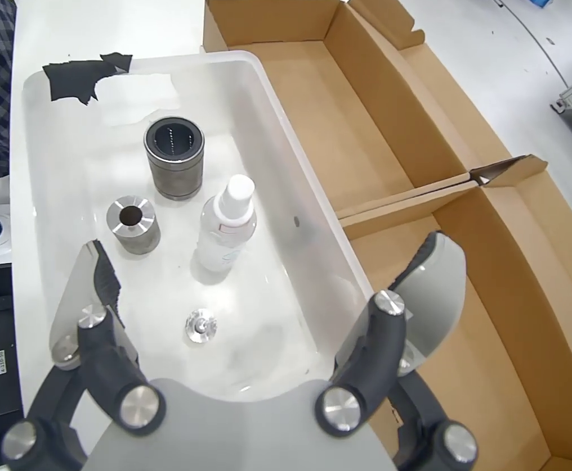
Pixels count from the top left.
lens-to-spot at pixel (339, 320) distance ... 23 centimeters
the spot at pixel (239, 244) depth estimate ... 19 centimeters
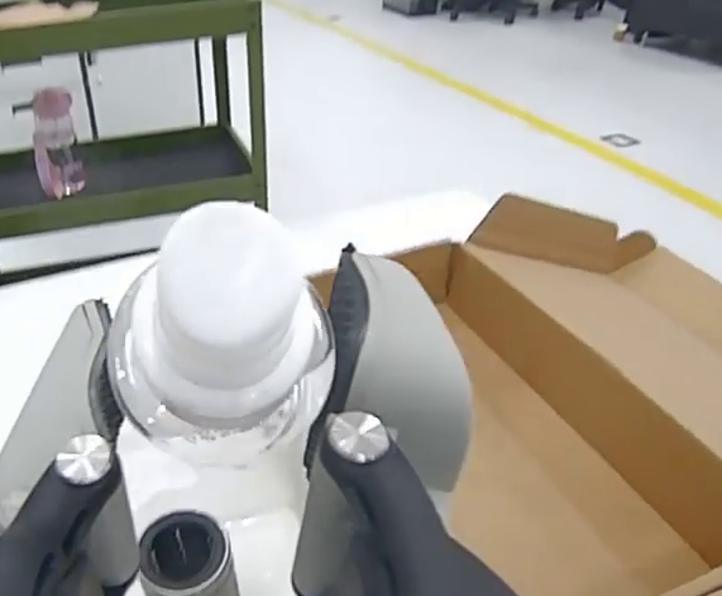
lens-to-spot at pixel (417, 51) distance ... 347 centimeters
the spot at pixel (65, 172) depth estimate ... 116 centimeters
